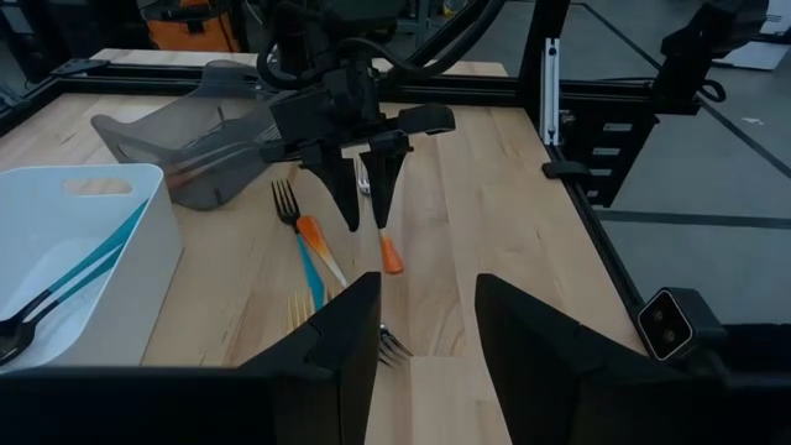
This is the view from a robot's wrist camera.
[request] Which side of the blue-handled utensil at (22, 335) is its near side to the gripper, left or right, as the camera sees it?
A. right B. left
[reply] A. right
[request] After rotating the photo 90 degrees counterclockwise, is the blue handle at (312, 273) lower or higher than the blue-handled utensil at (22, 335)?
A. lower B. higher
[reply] B. higher
